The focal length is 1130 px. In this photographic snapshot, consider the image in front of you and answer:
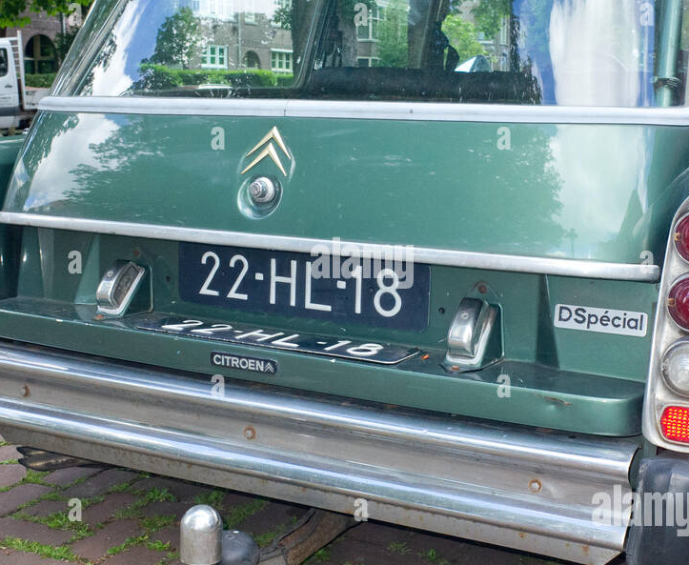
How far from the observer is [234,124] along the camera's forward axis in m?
3.51

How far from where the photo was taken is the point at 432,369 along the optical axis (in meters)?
3.01

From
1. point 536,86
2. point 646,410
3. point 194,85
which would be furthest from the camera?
point 194,85

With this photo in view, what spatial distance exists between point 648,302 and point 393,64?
1.19 metres

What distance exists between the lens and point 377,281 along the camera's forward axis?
322 cm

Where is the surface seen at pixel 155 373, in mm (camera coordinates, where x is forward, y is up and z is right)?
(3432, -279, -574)

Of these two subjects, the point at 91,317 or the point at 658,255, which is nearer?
the point at 658,255

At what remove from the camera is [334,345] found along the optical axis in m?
3.22

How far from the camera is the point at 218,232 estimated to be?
341 cm

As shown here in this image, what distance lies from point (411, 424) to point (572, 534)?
20.2 inches

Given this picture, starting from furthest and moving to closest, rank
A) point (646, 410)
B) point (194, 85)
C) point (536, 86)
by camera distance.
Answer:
point (194, 85), point (536, 86), point (646, 410)

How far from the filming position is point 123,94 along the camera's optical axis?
3.89 metres

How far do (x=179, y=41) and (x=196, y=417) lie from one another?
55.1 inches

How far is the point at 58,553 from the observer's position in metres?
3.92

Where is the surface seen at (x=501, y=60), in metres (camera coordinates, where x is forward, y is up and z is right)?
(3.30, 0.65, 0.46)

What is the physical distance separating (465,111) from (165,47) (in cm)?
128

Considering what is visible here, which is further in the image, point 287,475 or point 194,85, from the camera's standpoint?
point 194,85

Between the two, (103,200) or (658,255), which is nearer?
(658,255)

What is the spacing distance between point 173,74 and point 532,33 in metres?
1.30

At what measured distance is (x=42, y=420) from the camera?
358 cm

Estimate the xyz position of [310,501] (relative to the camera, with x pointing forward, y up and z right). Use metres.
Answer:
(3.19, -0.62, -0.10)

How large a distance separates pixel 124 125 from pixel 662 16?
1743 millimetres

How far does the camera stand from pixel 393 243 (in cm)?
315
